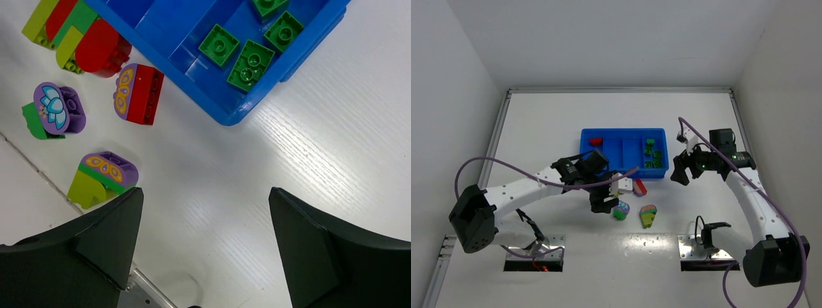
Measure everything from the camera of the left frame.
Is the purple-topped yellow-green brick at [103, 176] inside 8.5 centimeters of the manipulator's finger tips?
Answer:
no
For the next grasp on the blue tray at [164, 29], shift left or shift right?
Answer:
Relative to the gripper, the blue tray at [164, 29] is on the left.
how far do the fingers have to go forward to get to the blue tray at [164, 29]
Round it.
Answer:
Ignoring sideways offset, the blue tray at [164, 29] is ahead of the fingertips along the gripper's pointing direction by 9 inches.
